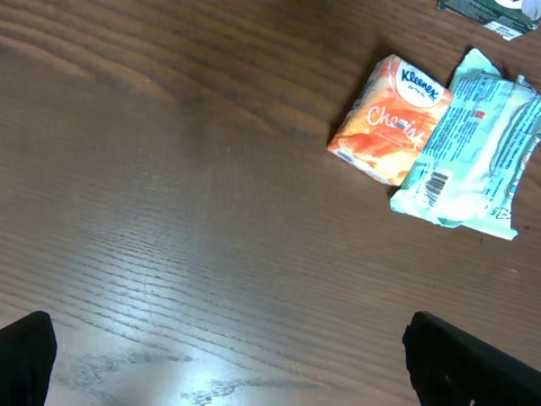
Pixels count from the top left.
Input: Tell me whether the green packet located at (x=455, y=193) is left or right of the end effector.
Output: Right.
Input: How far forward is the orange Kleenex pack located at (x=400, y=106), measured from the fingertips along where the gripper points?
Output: 17.3 centimetres.
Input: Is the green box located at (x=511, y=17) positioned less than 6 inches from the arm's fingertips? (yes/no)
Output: No.
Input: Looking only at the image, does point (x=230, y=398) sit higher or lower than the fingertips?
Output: Lower.
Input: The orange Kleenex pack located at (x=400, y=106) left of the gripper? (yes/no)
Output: No.
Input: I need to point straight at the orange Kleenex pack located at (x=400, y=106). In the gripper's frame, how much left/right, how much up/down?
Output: 11.5 centimetres right / 2.4 centimetres up.
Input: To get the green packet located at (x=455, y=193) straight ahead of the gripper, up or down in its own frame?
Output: Down.
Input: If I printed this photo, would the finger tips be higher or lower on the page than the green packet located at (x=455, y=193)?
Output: Lower.
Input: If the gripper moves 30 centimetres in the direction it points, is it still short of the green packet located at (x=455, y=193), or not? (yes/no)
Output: No.
